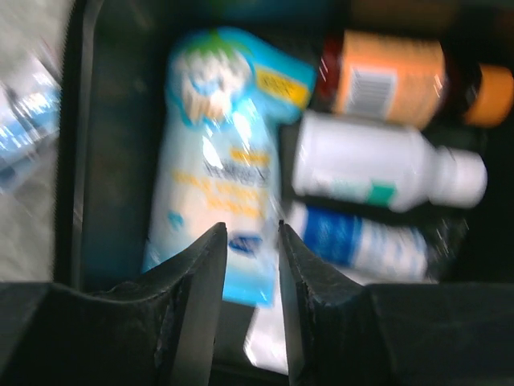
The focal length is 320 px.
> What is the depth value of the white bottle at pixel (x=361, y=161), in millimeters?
About 165 millimeters.
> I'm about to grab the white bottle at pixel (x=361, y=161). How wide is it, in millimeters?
About 43 millimeters.
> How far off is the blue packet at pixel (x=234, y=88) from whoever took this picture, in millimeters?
About 185 millimeters.
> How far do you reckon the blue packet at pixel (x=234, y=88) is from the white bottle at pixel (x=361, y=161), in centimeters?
About 8.4 centimeters.
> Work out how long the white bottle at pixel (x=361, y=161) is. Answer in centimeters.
About 10.2 centimeters.
